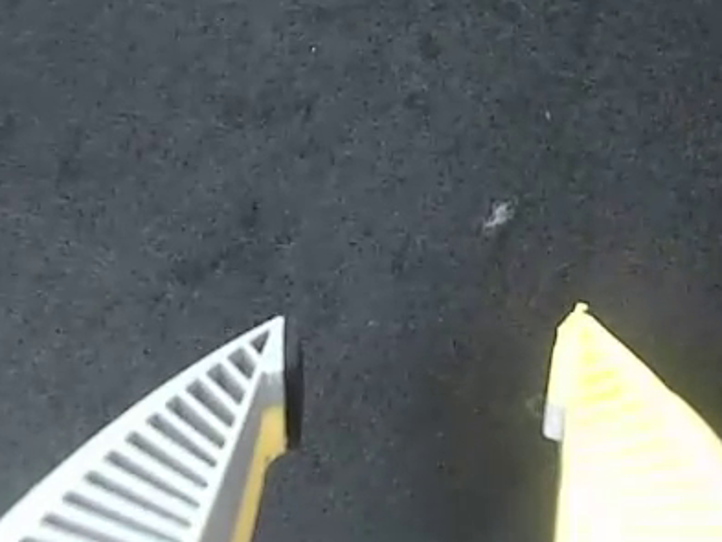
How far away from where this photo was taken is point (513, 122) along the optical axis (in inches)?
7.58

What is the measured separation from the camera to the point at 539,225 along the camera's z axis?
7.40 inches

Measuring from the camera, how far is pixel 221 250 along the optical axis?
0.610ft

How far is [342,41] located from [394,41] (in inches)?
0.48

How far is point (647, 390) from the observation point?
0.11m

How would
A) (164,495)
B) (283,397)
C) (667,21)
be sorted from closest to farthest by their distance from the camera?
(164,495) → (283,397) → (667,21)

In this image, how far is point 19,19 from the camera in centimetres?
19.6

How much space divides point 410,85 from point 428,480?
0.09m

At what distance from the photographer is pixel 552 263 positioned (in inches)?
7.34

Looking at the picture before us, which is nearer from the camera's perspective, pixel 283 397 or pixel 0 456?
pixel 283 397

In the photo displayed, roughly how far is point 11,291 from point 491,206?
0.356 ft

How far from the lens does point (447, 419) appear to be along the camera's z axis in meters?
0.18

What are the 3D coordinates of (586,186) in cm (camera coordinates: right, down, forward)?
(5.1, -1.9, 19.0)

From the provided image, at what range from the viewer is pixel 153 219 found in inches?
7.36

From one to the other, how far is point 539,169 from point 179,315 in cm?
8.7

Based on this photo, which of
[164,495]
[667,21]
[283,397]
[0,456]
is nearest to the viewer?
[164,495]

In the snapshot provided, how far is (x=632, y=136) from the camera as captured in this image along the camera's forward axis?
0.631 ft

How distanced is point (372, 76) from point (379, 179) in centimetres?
2.5

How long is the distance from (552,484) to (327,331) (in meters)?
0.06

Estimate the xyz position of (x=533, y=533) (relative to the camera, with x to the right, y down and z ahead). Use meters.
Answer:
(0.035, 0.053, 0.176)

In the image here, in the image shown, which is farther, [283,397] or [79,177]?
[79,177]

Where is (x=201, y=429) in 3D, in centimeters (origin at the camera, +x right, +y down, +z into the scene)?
(-2.0, 1.9, 10.4)

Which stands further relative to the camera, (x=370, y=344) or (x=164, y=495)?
(x=370, y=344)
